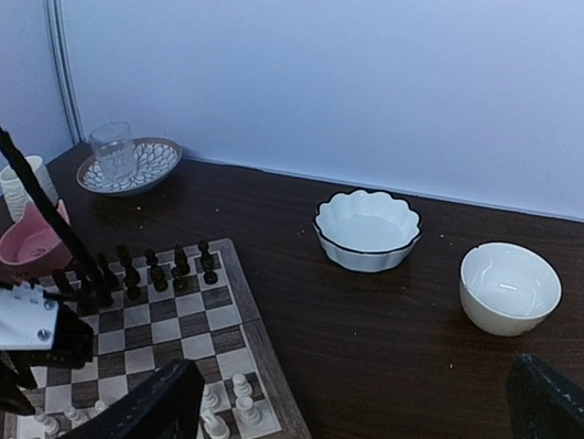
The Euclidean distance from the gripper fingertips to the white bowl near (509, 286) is 0.37 meters.
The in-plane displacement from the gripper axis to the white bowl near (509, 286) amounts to 0.19 meters to the right and 0.19 meters down.
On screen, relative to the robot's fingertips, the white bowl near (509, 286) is higher.
